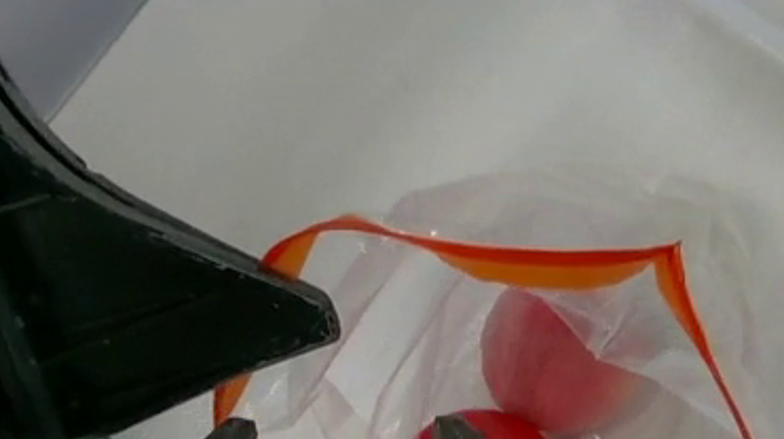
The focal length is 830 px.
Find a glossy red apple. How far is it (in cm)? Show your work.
Location: (544, 376)
Edge pixels: (486, 323), (607, 422)
Size in the image = sqrt((607 - 486)^2 + (422 - 323)^2) = 156 px
Real size ≈ 7.2 cm
Depth = focal length * real size / size in the image = 830 * 7.2 / 156 = 38.3 cm
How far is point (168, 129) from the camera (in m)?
0.592
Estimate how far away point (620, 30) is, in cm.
46.0
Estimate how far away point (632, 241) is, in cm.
42.0
